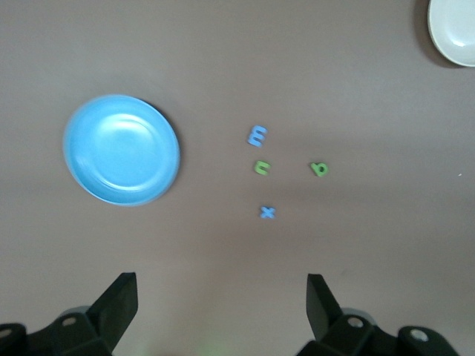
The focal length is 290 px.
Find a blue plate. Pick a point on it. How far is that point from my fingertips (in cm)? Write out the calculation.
Where the fingertips would meet: pixel (221, 289), depth ≈ 16.4 cm
Blue plate: pixel (121, 147), depth ≈ 53.1 cm
Forward = object depth - fingertip depth = 53.1 - 16.4 = 36.7 cm
Right of the fingertips ≈ -20.9 cm
Down from the fingertips ≈ -12.4 cm
Straight-line distance = √(forward² + right² + down²) = √(36.7² + (-20.9)² + (-12.4)²) = 44.0 cm
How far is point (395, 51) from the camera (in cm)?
53.1
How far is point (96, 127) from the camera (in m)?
0.519
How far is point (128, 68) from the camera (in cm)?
50.5
